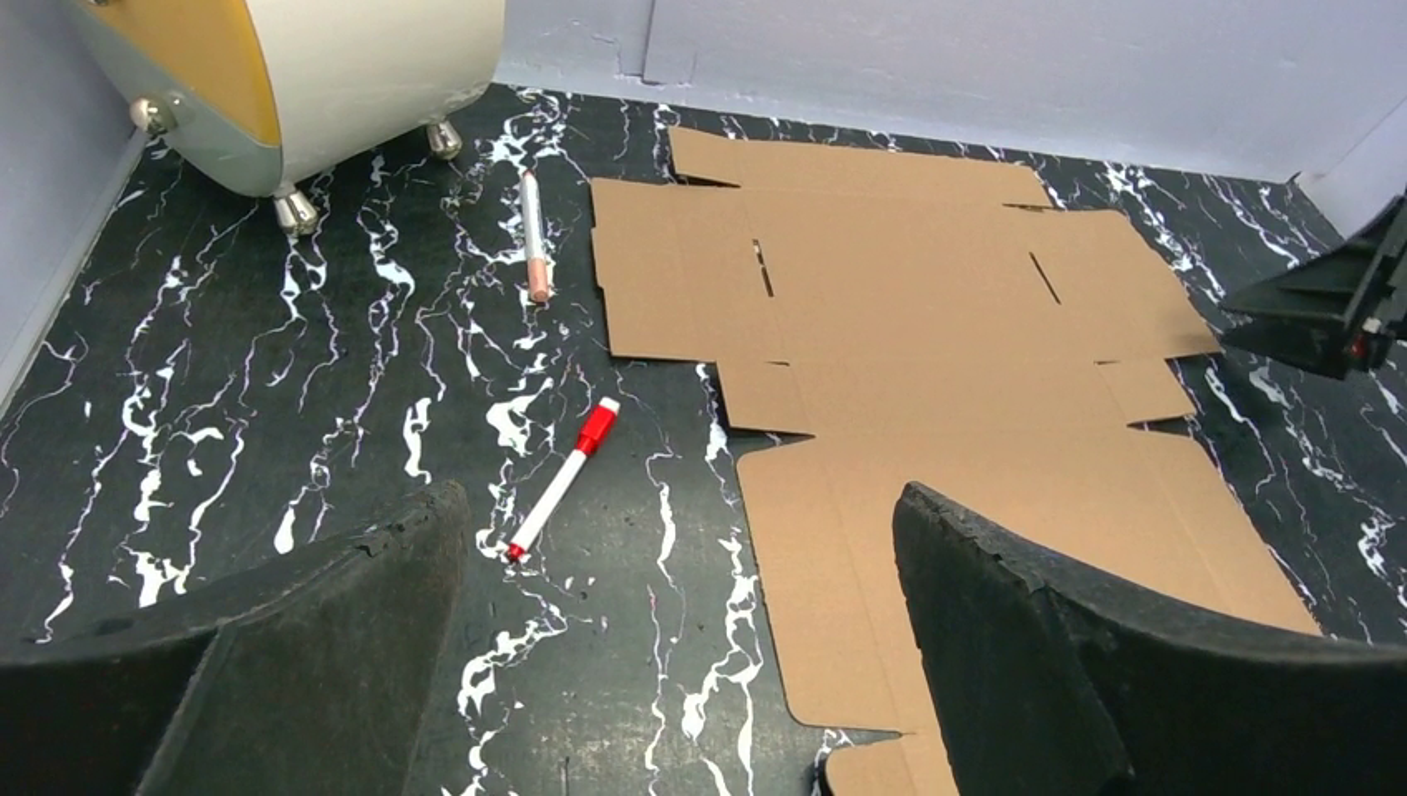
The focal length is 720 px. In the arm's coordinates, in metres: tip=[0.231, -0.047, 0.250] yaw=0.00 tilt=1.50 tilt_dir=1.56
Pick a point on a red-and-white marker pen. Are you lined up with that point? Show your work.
Red-and-white marker pen: at (603, 415)
Going straight down, the gripper lands at: (580, 729)
Offset right in the picture ≈ -0.003 m
Offset up in the picture ≈ 0.172 m
Picture right, in the arm's axes = (cos(yaw), sin(yaw)) = (cos(0.00), sin(0.00)) = (1.000, 0.000)
Picture up, in the arm's axes = (-sin(yaw), cos(yaw)) = (0.000, 1.000)
Move = offset right × picture right + offset up × picture up = -0.003 × (1.000, 0.000) + 0.172 × (0.000, 1.000) = (-0.003, 0.172) m
Goal = tip + move = (0.231, -0.047) + (-0.003, 0.172) = (0.228, 0.125) m
Distance to move = √((-0.003)² + 0.172²) = 0.172 m
Lined up (within 0.02 m)? 0.172 ≥ 0.02, so no
